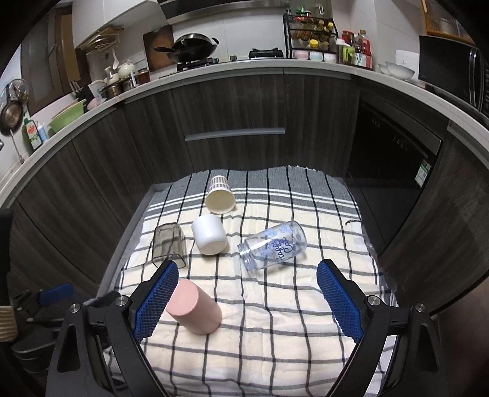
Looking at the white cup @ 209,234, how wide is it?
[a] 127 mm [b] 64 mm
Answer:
b
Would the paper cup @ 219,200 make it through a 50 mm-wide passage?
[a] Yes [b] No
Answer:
b
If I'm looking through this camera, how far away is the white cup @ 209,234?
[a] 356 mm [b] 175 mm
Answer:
a
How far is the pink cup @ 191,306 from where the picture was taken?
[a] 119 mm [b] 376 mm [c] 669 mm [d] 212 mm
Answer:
d
